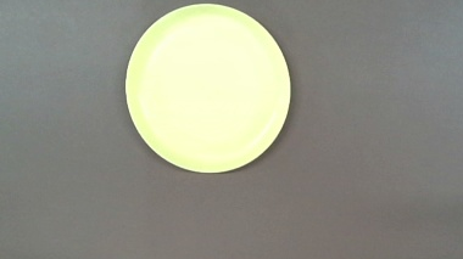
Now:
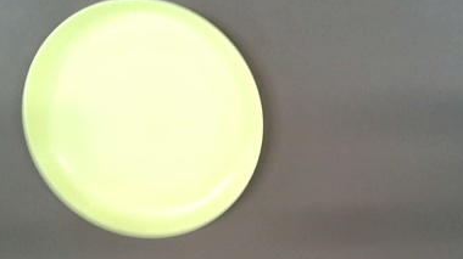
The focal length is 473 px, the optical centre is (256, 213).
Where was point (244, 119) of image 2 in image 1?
[277, 93]
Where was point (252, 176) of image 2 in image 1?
[279, 136]
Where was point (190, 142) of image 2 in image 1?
[238, 108]
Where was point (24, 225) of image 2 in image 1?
[110, 162]
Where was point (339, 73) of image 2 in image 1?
[344, 66]
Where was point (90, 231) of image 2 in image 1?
[158, 170]
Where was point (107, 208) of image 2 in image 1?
[173, 152]
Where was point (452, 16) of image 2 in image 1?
[421, 33]
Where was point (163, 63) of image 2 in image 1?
[225, 51]
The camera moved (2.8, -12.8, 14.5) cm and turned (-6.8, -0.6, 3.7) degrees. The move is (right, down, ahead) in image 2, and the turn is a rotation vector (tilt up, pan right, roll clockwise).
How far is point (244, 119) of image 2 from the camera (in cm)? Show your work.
Same point in image 1: (277, 93)
Lens distortion: small
Without the rotation = (277, 93) rotated by (6.8, 0.6, -3.7) degrees = (273, 30)
Parallax in y = 30 - 119 = -89 px
Pixels from centre = 30 - 213 = -183 px
Depth = (focal length * move down - pixels from centre * move ahead) / parallax = (473 * (-12.8) - (-183) * 14.5) / (-89) = (-6054.4 - (-2653.5)) / (-89) = -3400.9 / (-89) = 38.2 cm
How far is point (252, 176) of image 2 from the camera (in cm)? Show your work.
Same point in image 1: (279, 136)
Lens distortion: small
Without the rotation = (279, 136) rotated by (6.8, 0.6, -3.7) degrees = (278, 75)
Parallax in y = 75 - 176 = -101 px
Pixels from centre = 75 - 213 = -138 px
Depth = (focal length * move down - pixels from centre * move ahead) / parallax = (473 * (-12.8) - (-138) * 14.5) / (-101) = (-6054.4 - (-2001)) / (-101) = -4053.4 / (-101) = 40.1 cm
